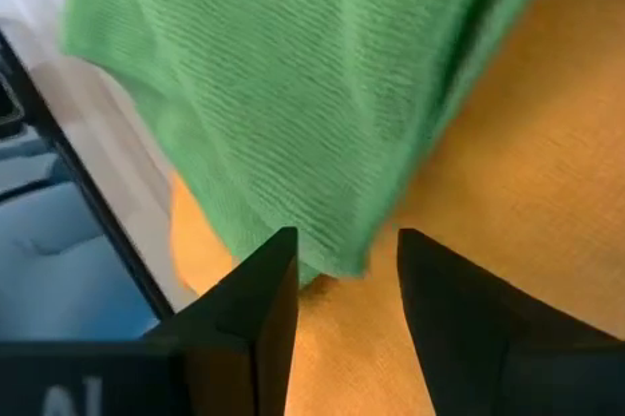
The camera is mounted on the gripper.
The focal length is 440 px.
Query: How should I move — left/right, up/down — so the gripper aims at the orange cloth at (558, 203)? Roughly is fine. Say it as you would aloud.
Result: right thirty-nine millimetres / up twenty millimetres
Query: how much further forward from the gripper tips to the green towel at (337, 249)
Roughly is fine. Say it as you would aloud.
Result: eleven millimetres
Query: How far do the fingertips need to slide left or right to match up with the green towel? Roughly is fine. Say it as you would aloud.
Result: left five millimetres
